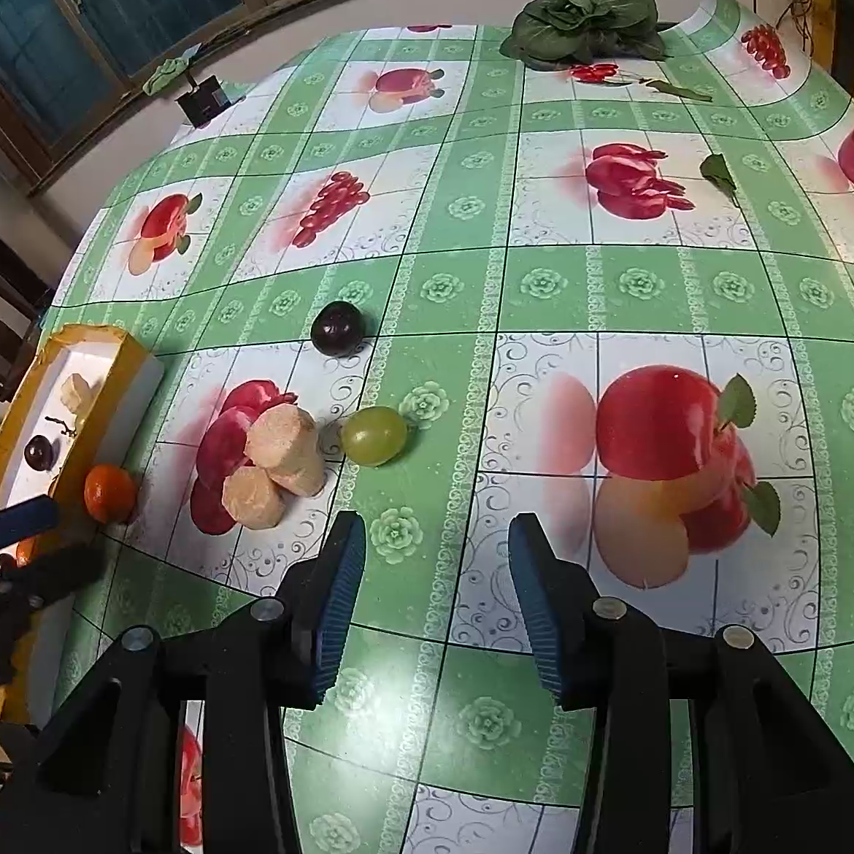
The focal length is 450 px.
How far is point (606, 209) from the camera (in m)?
0.227
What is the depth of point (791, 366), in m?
0.153
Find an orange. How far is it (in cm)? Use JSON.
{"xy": [111, 490], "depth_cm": 20.6}
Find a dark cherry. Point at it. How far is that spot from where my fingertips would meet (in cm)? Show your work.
Where the fingertips would meet: pixel (436, 532), depth ≈ 12.9 cm
Dark cherry: pixel (338, 329), depth ≈ 21.2 cm
Forward = object depth − fingertip depth = 21.2 − 12.9 = 8.3 cm
Right of the fingertips ≈ -4.7 cm
Down from the fingertips ≈ -7.5 cm
Total distance = √(forward² + right² + down²) = √(8.3² + (-4.7)² + (-7.5)²) = 12.1 cm
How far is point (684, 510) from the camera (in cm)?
14.5
